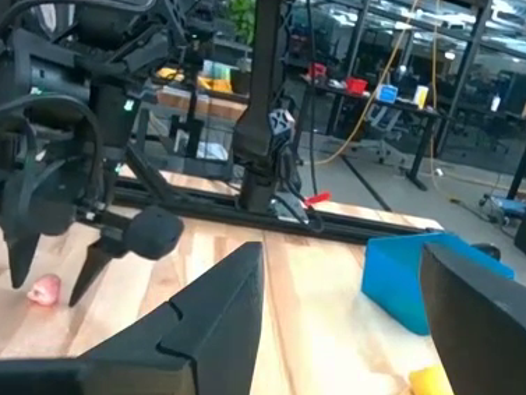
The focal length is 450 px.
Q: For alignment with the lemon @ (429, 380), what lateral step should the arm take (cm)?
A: Just about 9.7 centimetres right.
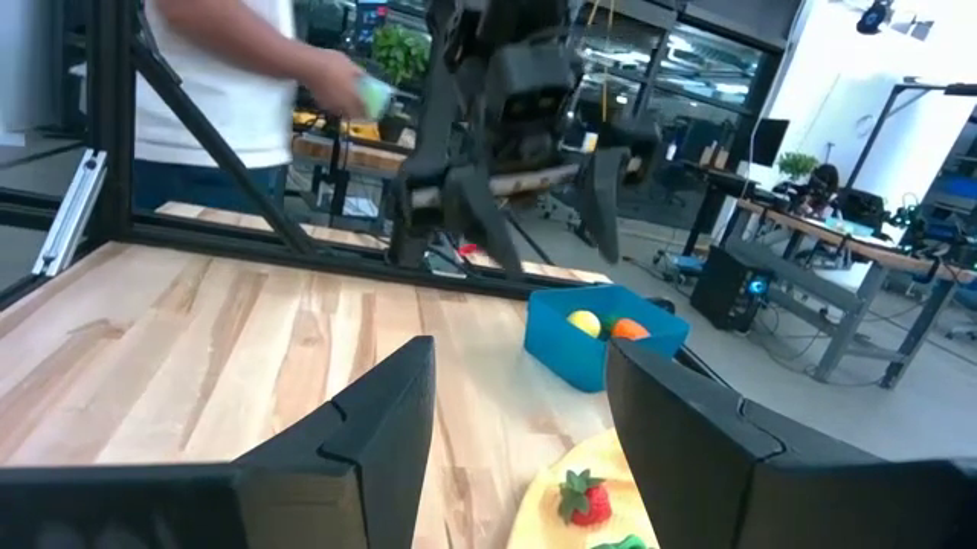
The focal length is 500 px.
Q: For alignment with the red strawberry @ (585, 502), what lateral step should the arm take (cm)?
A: Just about 5.8 centimetres right.
